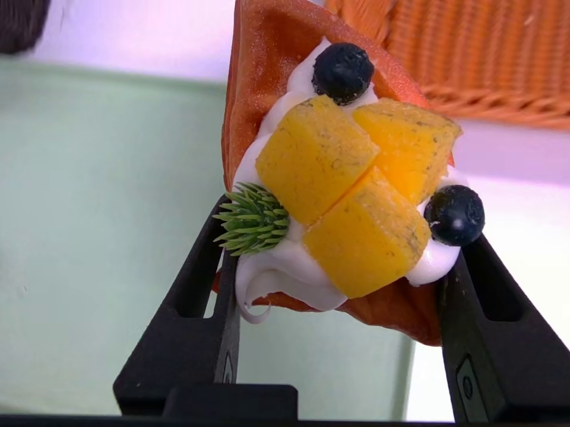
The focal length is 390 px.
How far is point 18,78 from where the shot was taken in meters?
0.33

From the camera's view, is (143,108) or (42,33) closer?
(143,108)

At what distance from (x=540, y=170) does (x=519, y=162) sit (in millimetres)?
16

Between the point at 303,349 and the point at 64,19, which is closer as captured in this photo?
the point at 303,349

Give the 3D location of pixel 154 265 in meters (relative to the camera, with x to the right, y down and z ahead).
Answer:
(-0.097, 0.039, 0.289)

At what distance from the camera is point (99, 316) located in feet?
0.95

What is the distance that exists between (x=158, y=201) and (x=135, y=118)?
71 millimetres

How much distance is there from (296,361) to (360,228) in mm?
212

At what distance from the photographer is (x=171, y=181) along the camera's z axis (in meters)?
0.30

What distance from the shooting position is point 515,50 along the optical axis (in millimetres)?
272

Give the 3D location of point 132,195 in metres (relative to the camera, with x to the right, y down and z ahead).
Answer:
(-0.116, -0.014, 0.299)

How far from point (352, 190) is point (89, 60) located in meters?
0.32

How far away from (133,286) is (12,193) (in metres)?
0.13

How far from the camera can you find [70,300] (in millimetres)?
293

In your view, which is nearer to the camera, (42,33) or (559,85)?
(559,85)

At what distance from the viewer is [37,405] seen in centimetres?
28.4

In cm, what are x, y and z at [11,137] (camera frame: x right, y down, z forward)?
(-22.2, -6.2, 32.0)

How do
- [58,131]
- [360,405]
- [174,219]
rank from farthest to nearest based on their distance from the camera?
[58,131]
[174,219]
[360,405]

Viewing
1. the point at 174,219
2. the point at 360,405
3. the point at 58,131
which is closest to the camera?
the point at 360,405

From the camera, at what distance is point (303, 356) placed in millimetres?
266

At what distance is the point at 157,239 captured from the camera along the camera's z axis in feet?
0.96

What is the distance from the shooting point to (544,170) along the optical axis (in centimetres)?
26.6

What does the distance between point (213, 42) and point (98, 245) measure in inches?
7.19
